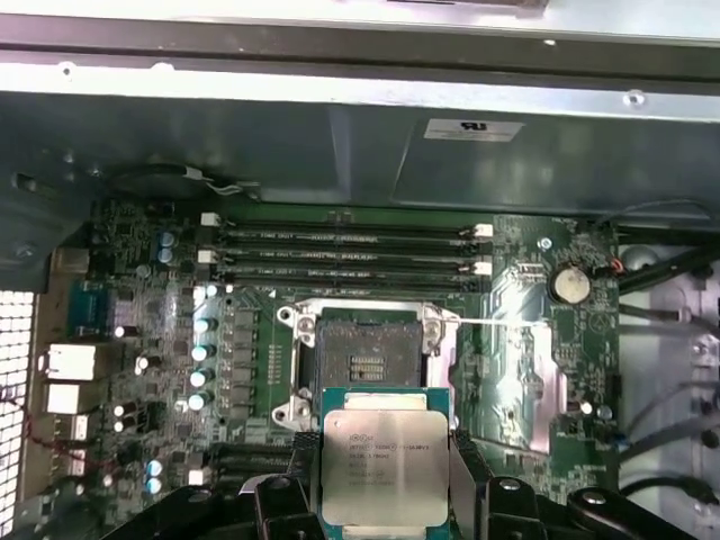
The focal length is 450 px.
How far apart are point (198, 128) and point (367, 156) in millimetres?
63

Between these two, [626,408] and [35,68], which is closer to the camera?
[35,68]

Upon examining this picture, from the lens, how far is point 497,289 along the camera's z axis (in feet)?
0.83

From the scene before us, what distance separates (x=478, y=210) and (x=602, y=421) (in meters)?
0.14

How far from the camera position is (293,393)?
243 millimetres

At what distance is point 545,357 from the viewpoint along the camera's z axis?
20.3 cm

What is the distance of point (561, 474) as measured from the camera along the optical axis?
0.811 feet

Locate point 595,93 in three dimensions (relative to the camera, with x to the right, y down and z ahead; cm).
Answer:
(5.8, -4.4, 10.7)

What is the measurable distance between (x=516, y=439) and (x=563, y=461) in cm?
2.9

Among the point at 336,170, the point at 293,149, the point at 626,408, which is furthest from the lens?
the point at 626,408

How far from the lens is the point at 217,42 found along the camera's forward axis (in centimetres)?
10.7

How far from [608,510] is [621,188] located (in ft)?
0.50

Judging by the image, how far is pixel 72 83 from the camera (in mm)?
107

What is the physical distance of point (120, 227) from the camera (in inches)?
9.96

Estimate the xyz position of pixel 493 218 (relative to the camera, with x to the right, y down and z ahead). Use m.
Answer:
(0.078, -0.032, 0.256)

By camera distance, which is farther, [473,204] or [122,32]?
[473,204]

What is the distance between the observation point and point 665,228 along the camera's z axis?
0.27m

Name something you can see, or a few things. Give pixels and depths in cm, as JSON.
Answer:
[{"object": "cpu", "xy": [387, 464], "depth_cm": 15.0}]
